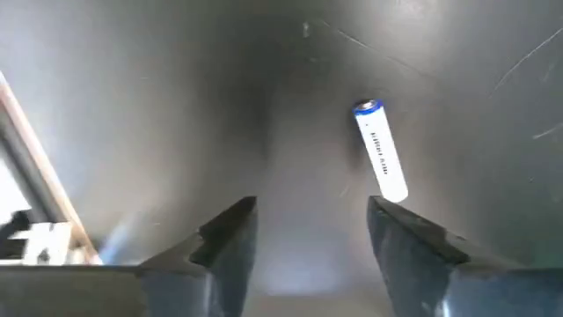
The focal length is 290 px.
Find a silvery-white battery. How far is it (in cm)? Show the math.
Position in the image: (370, 115)
Endpoints: (368, 155), (395, 148)
Size in pixels = √((395 - 368)² + (155 - 148)²) = 28 px
True size ≈ 1.1 cm
Distance = focal length · true size / size in pixels = 290 · 1.1 / 28 = 11.4 cm
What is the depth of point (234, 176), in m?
0.125
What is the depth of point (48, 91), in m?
0.112
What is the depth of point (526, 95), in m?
0.102
